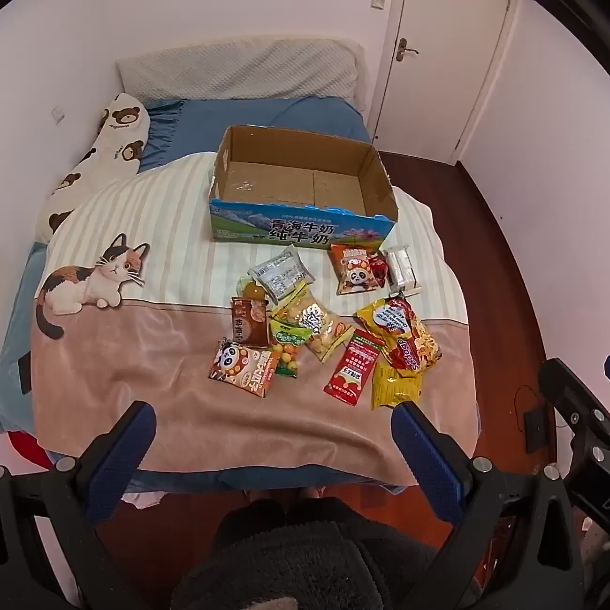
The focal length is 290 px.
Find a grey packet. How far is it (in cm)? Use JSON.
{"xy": [282, 273], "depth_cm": 49.0}
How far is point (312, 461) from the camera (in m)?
0.39
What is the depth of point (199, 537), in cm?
84.9
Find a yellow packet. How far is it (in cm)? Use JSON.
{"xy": [394, 386], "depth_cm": 42.3}
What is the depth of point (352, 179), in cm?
59.6
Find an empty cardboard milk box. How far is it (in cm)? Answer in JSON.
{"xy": [297, 155], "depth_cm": 55.8}
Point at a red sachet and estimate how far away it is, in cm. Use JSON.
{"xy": [353, 368], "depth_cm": 45.3}
